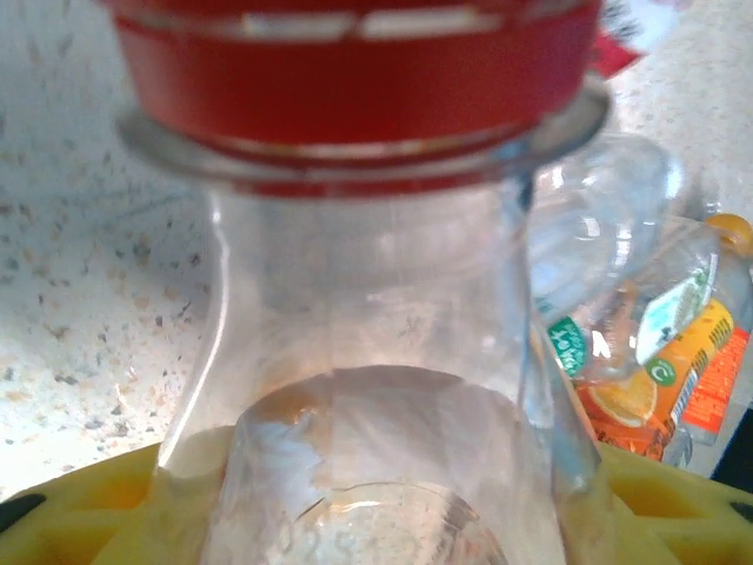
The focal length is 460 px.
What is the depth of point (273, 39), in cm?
12.7
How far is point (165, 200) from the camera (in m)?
0.118
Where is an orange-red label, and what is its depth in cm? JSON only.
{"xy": [707, 406], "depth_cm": 31.4}
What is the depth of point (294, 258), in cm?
14.9
